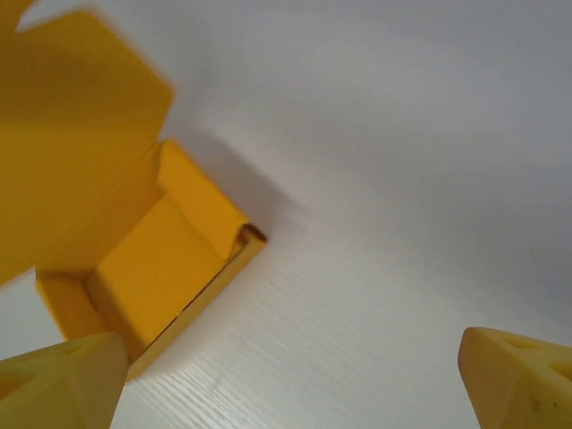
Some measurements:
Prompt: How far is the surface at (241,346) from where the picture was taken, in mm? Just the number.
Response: 244

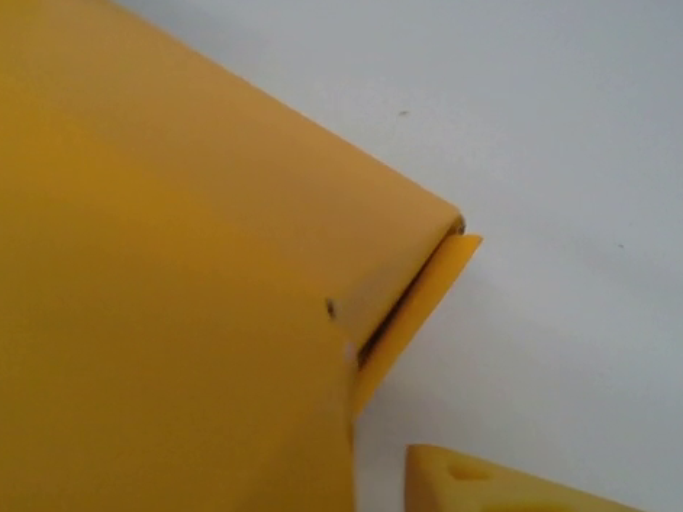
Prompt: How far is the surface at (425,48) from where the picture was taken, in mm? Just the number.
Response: 283

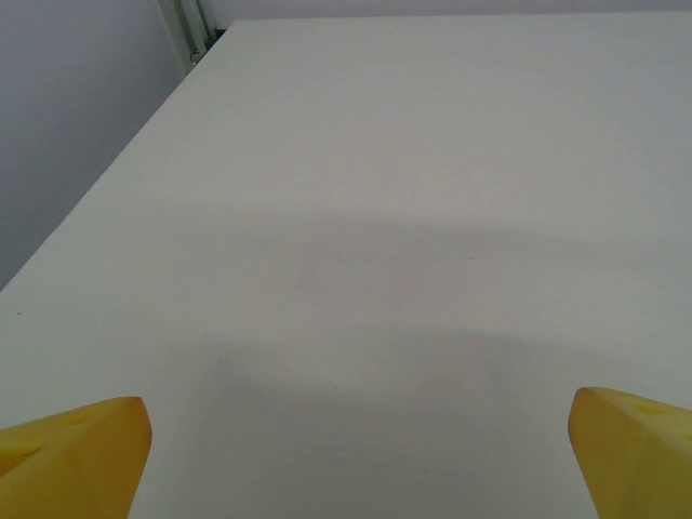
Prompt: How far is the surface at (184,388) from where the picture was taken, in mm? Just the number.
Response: 171

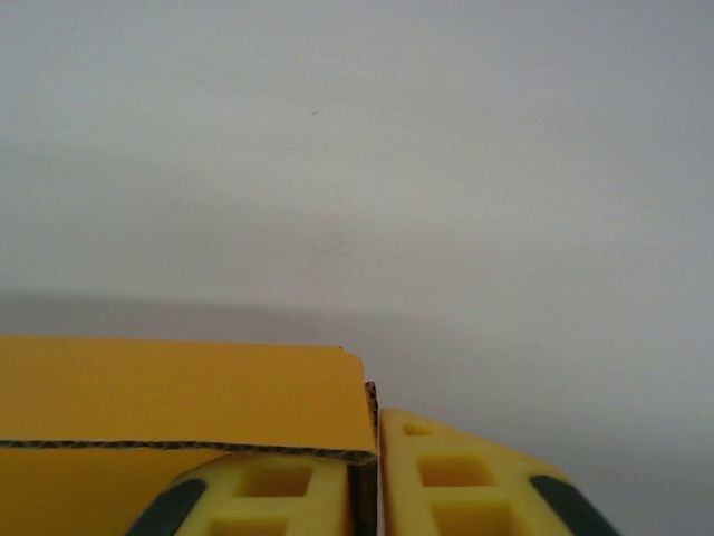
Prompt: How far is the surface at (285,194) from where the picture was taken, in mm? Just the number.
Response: 261

